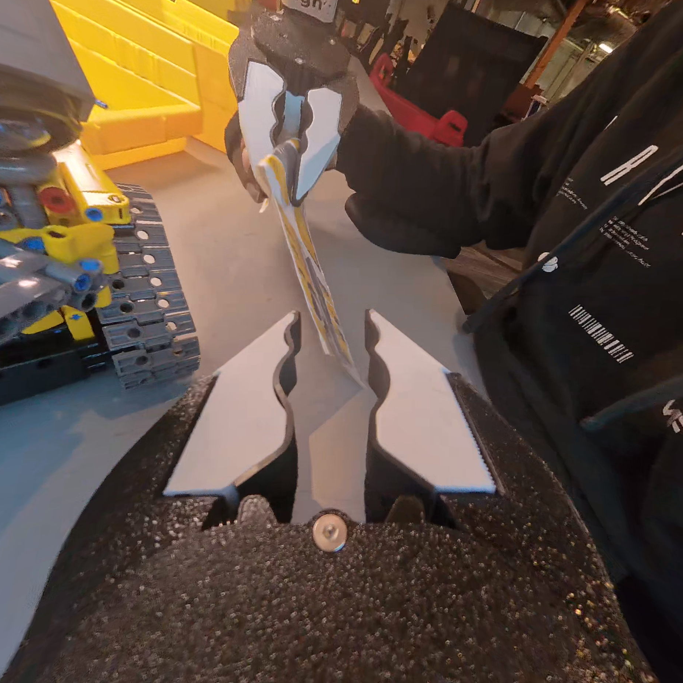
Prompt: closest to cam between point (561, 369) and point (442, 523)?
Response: Point (442, 523)

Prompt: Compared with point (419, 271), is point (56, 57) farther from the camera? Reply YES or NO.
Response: NO

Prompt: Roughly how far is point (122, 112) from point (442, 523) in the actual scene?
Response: 38.7 cm

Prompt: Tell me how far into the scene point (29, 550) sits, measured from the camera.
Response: 11.5 cm

